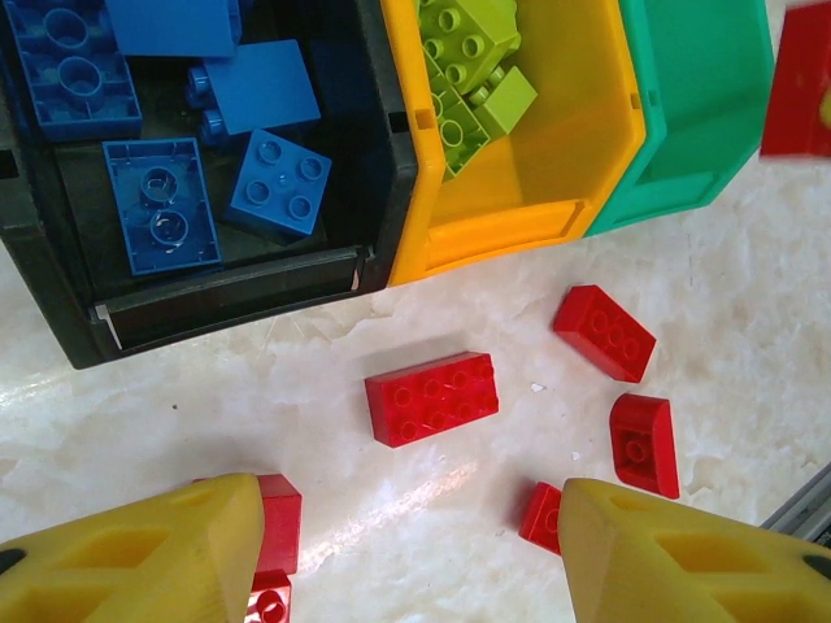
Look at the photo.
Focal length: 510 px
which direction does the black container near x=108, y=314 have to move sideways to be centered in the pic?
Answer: right
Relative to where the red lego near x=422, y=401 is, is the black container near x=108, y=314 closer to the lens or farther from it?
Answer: closer
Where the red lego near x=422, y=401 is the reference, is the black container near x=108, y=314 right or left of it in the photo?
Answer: left
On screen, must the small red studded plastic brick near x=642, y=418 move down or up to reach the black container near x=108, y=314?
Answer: up
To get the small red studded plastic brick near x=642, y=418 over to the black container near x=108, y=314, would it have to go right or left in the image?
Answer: left
